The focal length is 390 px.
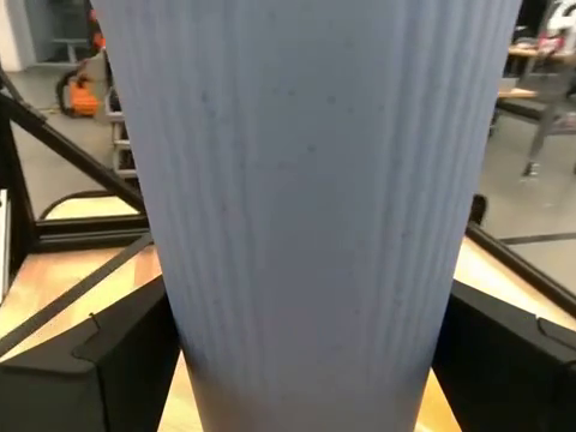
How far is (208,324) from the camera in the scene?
0.073m

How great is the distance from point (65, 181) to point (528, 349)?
297.0 centimetres

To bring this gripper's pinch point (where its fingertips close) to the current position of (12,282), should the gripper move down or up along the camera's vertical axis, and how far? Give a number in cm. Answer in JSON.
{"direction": "down", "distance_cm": 7.1}

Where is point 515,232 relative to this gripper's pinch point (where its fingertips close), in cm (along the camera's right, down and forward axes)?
(141.3, 8.3, 240.1)

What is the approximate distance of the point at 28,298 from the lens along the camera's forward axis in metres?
0.467

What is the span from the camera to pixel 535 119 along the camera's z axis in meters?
3.343

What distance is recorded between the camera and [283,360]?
7.0 cm

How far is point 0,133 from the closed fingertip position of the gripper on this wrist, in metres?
0.522

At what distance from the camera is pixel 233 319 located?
0.069 m

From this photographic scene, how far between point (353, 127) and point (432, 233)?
2.4 cm

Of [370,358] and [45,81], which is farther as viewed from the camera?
[45,81]

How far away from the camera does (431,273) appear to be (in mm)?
69

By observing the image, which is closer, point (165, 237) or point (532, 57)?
point (165, 237)

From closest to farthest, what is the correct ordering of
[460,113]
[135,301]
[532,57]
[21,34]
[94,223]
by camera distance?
[460,113], [135,301], [94,223], [532,57], [21,34]

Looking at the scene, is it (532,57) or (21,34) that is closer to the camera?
(532,57)

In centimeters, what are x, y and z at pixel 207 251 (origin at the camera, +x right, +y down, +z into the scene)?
(-1.4, 0.6, 6.4)

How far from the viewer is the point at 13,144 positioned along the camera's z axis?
48.2 centimetres

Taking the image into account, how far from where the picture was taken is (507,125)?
15.937 feet

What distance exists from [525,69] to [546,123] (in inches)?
26.79

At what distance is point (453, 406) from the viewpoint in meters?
0.089

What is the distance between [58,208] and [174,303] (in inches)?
27.03

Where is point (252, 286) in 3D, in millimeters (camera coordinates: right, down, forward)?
(-6, 12, 64)

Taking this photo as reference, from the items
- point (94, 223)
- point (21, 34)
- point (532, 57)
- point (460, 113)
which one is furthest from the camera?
point (21, 34)

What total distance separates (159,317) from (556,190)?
147.16 inches

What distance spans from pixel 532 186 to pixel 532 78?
917 millimetres

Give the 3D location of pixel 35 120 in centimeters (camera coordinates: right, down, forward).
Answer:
(-32.3, -12.2, 47.0)

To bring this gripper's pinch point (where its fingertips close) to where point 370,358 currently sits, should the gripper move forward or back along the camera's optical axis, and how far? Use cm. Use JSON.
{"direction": "back", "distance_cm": 3.8}
